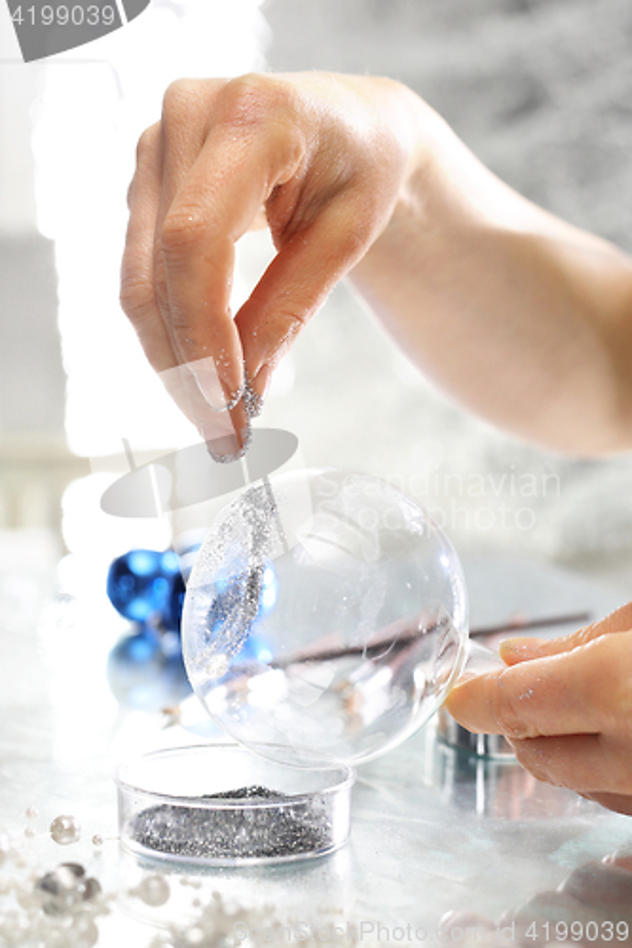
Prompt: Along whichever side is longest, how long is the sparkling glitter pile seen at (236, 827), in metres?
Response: 0.052 metres

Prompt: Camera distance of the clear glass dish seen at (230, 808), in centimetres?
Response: 34.0 centimetres

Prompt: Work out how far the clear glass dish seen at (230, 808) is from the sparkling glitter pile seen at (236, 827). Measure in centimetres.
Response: 0.6 centimetres

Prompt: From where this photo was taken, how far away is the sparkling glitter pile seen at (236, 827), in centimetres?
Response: 34.2 centimetres

